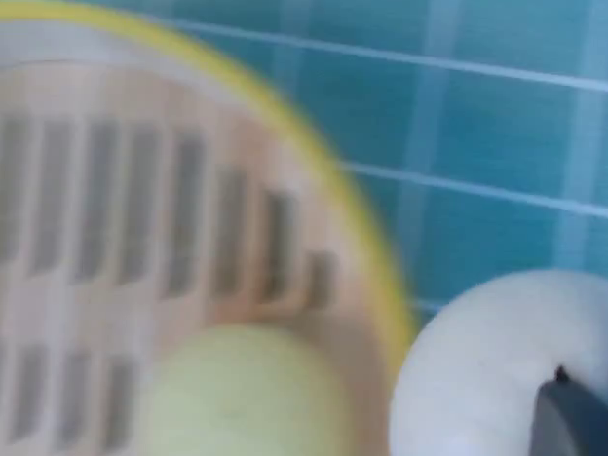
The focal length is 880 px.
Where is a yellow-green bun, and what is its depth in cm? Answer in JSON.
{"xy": [246, 426], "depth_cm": 21.4}
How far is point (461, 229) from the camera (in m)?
0.28
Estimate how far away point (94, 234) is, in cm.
26.8
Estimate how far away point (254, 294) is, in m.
0.26
